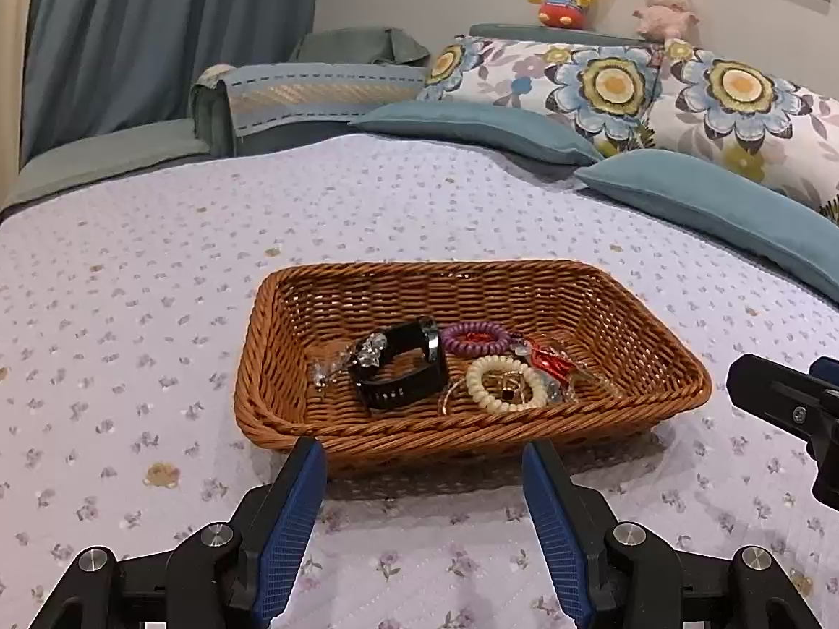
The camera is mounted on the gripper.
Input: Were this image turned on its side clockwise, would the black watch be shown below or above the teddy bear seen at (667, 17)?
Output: above
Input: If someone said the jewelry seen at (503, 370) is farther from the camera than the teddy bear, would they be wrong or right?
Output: wrong
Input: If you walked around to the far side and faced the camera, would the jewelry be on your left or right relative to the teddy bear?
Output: right
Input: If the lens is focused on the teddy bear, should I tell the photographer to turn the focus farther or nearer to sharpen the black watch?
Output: nearer
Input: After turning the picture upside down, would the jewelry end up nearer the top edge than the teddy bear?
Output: yes
